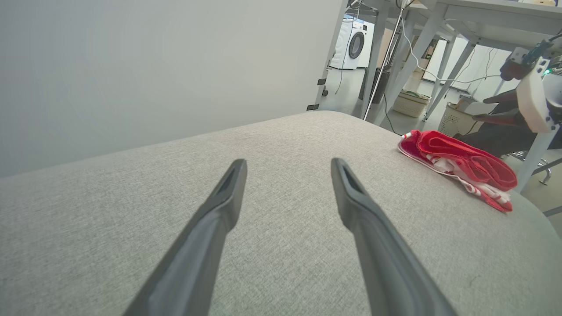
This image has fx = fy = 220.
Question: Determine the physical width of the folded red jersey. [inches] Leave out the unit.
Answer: 2.2

